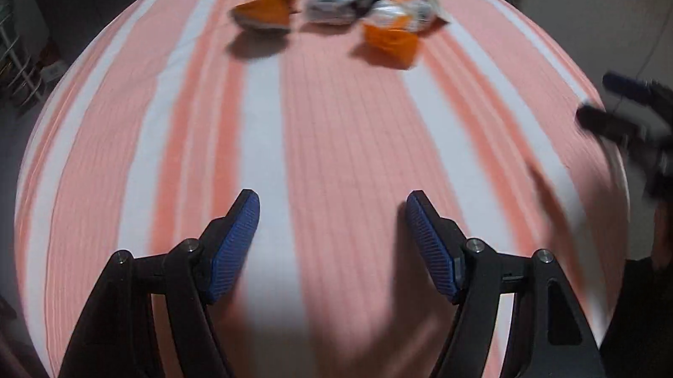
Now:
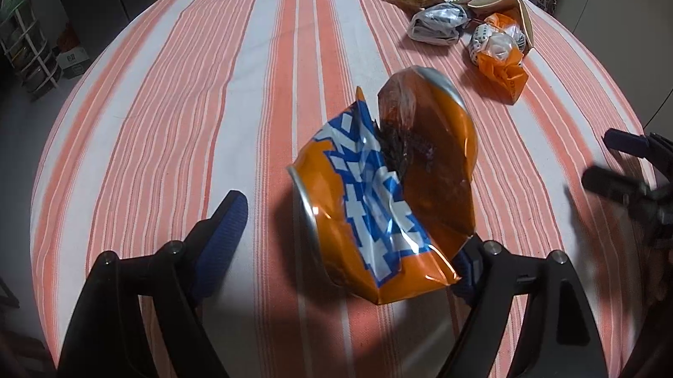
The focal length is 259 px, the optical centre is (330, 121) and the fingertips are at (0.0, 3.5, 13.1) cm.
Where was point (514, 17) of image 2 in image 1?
out of view
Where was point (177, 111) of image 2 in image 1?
[122, 98]
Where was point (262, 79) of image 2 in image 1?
[184, 66]
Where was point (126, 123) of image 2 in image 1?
[86, 114]
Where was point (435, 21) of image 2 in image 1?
[323, 3]
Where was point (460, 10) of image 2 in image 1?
out of view
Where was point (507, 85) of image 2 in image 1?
[393, 51]
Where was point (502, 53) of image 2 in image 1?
[386, 21]
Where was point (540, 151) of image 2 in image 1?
[434, 112]
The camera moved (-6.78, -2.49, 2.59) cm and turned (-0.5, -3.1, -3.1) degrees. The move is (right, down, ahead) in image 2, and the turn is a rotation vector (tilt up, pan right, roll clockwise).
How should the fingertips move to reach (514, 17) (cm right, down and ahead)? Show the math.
In image 1: out of view, so can't triangulate
Depth ≈ 17.2 cm
Right of the camera ≈ 16.3 cm
Down from the camera ≈ -9.2 cm
From the fingertips = (right, down, depth) − fingertips = (16.3, -9.2, 17.2) − (0.0, 3.5, 13.1) = (16.3, -12.7, 4.1) cm
Between the fingers? no
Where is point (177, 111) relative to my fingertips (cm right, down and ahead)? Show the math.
In image 1: (122, 98)
Lens distortion: too large to triangulate
Depth ≈ 16.6 cm
Right of the camera ≈ -11.3 cm
Down from the camera ≈ -0.8 cm
From the fingertips = (right, down, depth) − fingertips = (-11.3, -0.8, 16.6) − (0.0, 3.5, 13.1) = (-11.3, -4.3, 3.5) cm
Between the fingers? no
